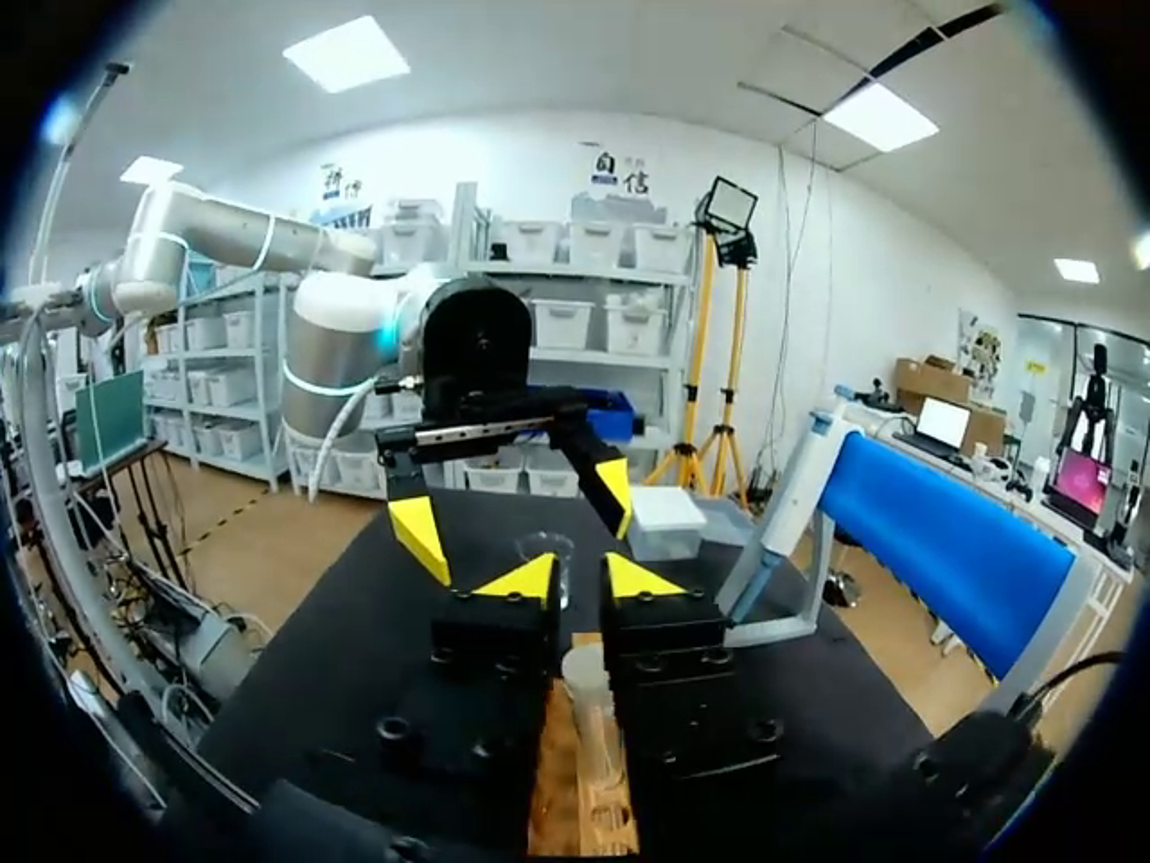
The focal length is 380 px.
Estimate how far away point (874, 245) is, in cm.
215.3
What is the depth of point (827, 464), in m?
0.251
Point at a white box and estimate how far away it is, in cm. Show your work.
Location: (561, 319)
Endpoints: (561, 348), (563, 301)
Size in pixels = √((563 − 561)² + (348 − 301)²) = 47 px
Physical size ≈ 22.8 cm
Distance = focal length × physical size ÷ size in pixels = 380 × 22.8 ÷ 47 = 184.3 cm
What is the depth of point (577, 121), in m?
1.936
